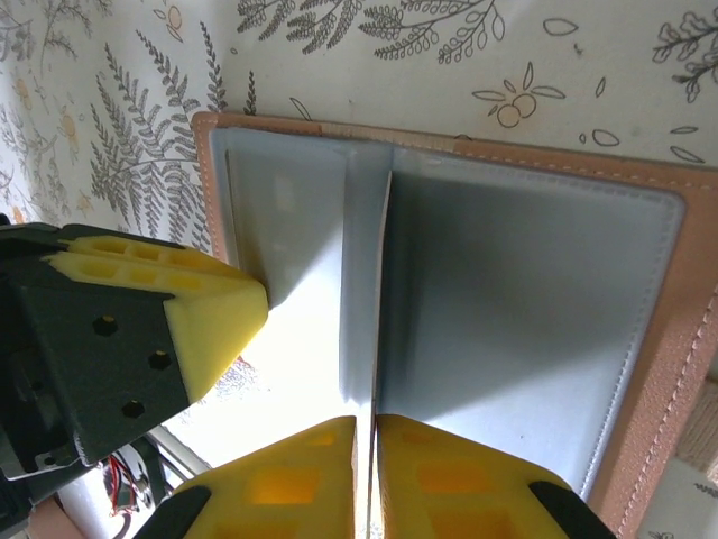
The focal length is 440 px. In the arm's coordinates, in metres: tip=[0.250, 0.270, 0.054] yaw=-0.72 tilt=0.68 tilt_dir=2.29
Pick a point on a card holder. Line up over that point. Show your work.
Card holder: at (495, 294)
Going straight down, the gripper lands at: (456, 355)
Gap right in the image ≈ 0.009 m
Gap up in the image ≈ 0.021 m
Image right, in the arm's axes = (cos(yaw), sin(yaw)) = (cos(-0.72), sin(-0.72)) = (0.752, -0.659)
Image up, in the arm's axes = (-sin(yaw), cos(yaw)) = (0.659, 0.752)
Move = gap right * image right + gap up * image up = 0.009 * (0.752, -0.659) + 0.021 * (0.659, 0.752) = (0.021, 0.010) m
Goal = tip + move = (0.250, 0.270) + (0.021, 0.010) = (0.271, 0.280) m
Distance to move = sqrt(0.021^2 + 0.010^2) = 0.023 m
Lined up already (within 0.02 m)? 0.023 >= 0.02, so no
